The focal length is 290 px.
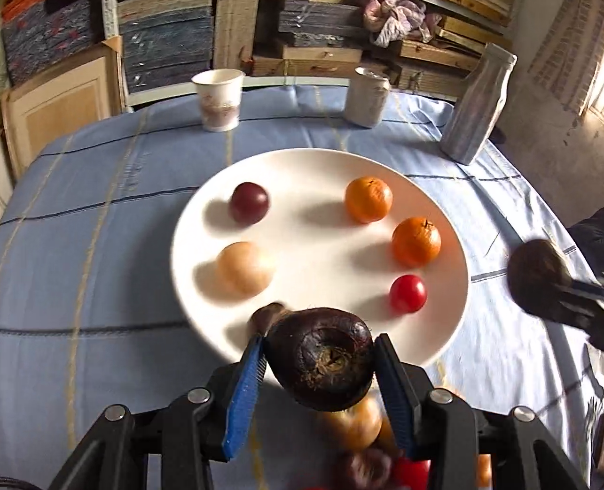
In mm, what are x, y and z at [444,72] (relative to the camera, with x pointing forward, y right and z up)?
(1113, 675, 868)

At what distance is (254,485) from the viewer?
0.14 meters

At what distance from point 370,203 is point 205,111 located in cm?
27.8

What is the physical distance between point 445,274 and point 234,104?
1.153 feet

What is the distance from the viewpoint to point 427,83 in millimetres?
1151

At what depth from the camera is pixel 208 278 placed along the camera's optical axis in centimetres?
22.3

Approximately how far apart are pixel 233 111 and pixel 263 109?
80mm

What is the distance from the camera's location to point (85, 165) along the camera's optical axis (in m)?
0.34

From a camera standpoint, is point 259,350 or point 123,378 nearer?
point 259,350

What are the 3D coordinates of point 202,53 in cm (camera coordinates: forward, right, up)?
(96.4, -42.3, 80.9)

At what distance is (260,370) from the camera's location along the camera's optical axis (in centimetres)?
10.6

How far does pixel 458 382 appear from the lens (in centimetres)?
19.6

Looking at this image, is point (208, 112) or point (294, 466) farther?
point (208, 112)

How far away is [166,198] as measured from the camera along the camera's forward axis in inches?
11.80

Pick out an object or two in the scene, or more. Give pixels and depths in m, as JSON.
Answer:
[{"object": "dark purple fruit", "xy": [323, 358], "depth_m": 0.102}, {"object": "white plate", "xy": [317, 167], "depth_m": 0.314}, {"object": "blue tablecloth", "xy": [87, 252], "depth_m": 0.244}]

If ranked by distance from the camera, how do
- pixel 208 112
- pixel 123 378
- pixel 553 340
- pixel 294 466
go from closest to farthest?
pixel 294 466, pixel 123 378, pixel 553 340, pixel 208 112

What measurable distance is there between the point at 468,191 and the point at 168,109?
502 mm

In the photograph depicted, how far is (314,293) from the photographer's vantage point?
232 mm
